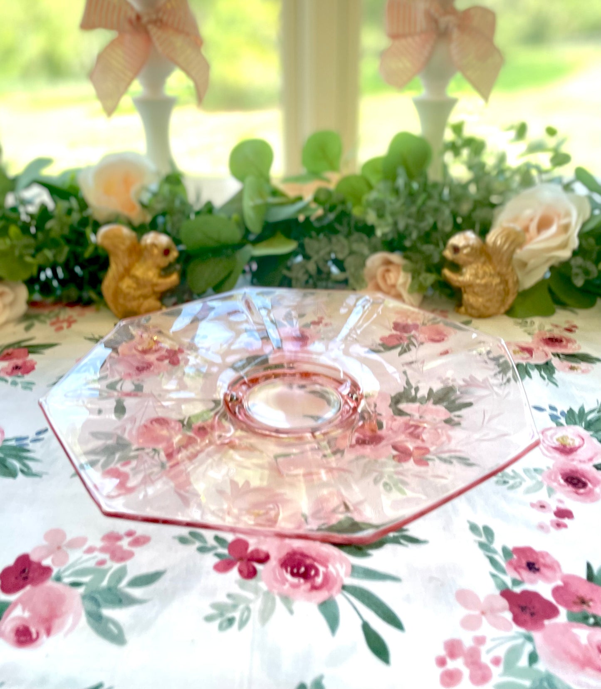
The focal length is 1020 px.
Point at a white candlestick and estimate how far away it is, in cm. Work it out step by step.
Position in the image: (436, 102)
Opposite edges: (432, 178), (441, 35)
Size in the image = sqrt((441 - 432)^2 + (178 - 35)^2) = 143 px
Actual size: about 12.1 cm
Distance = focal length * actual size / size in the image = 1020 * 12.1 / 143 = 86.3 cm
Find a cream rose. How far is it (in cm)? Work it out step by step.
Position in the image: (545, 228)
Opposite edges: (521, 288), (560, 187)
Size in the image = sqrt((560 - 521)^2 + (288 - 187)^2) = 108 px
Actual size: about 8.5 cm
Distance = focal length * actual size / size in the image = 1020 * 8.5 / 108 = 80.3 cm
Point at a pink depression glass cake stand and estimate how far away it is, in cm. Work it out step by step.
Position in the image: (291, 415)
Opposite edges: (50, 419), (529, 408)
Size in the image = sqrt((529 - 50)^2 + (419 - 408)^2) = 479 px
Actual size: about 29.1 cm
Distance = focal length * actual size / size in the image = 1020 * 29.1 / 479 = 62.0 cm
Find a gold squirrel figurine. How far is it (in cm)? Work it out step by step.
Position in the image: (136, 269)
Opposite edges: (131, 229), (139, 313)
Size in the image = sqrt((139 - 131)^2 + (313 - 229)^2) = 84 px
Actual size: about 6.6 cm
Distance = focal length * actual size / size in the image = 1020 * 6.6 / 84 = 80.1 cm
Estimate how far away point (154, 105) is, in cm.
86.6
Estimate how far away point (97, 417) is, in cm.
60.9
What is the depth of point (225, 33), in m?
1.102
